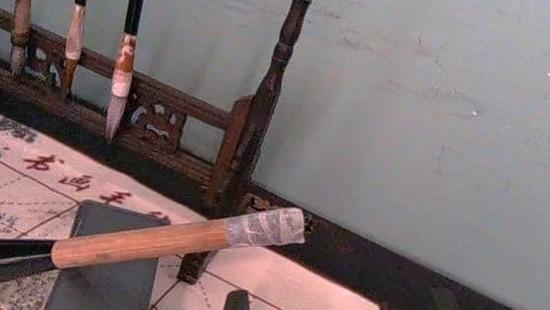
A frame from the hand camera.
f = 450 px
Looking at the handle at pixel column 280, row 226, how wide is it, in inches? 0.5
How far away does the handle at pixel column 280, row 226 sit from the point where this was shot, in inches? 7.3
